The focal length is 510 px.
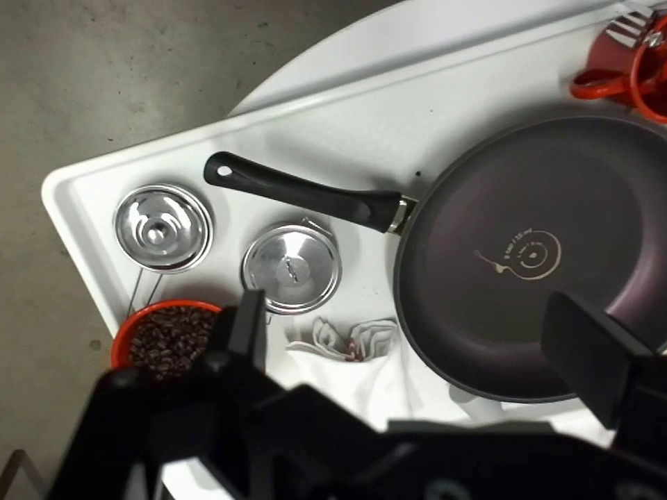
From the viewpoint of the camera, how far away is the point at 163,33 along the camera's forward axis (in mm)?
1145

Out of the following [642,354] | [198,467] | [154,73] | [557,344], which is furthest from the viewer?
[154,73]

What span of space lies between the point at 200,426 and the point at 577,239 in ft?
1.717

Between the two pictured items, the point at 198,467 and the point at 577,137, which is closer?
the point at 577,137

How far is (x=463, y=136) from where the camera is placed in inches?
20.10

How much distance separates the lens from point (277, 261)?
0.510 meters

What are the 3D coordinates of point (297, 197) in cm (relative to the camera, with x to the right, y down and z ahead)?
(-3.1, -4.5, 44.1)

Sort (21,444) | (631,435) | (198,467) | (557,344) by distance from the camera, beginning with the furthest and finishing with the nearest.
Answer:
1. (21,444)
2. (198,467)
3. (557,344)
4. (631,435)

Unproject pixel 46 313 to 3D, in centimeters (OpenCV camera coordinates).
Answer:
(-82.5, 18.3, 142.4)

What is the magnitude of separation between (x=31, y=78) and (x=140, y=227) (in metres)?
0.940

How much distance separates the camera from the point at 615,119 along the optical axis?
0.447 m

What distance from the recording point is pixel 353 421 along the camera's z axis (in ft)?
0.299

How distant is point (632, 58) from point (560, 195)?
0.495ft

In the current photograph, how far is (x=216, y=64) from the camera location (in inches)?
46.29

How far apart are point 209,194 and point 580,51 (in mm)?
375

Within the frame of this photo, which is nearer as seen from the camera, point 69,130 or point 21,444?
point 69,130

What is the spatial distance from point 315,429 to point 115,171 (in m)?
0.472

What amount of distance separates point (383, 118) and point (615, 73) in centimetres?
19.5

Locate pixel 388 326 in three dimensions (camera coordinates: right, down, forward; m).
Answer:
(0.061, 0.088, 0.584)

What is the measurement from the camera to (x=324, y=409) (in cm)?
9.4

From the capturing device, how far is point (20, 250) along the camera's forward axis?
4.416 ft

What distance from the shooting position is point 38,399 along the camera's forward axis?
1541 mm

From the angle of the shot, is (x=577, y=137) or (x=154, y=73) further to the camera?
(x=154, y=73)
